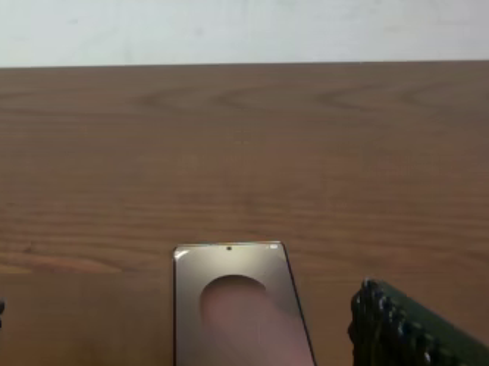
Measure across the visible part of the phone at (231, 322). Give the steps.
Real size ≈ 7.8 cm
Edges: (175, 323), (303, 322)
Size in the image = √((303 − 175)² + (323 − 322)²) = 128 px
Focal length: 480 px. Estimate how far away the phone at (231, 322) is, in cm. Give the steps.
Distance from the camera = focal length × real size / size in the image = 480 × 7.8 / 128 = 29.2 cm
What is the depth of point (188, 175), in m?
0.422
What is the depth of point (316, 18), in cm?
60.2
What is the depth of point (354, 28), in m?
0.610
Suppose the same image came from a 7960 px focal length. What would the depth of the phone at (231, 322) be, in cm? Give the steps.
Distance from the camera = focal length × real size / size in the image = 7960 × 7.8 / 128 = 485.1 cm
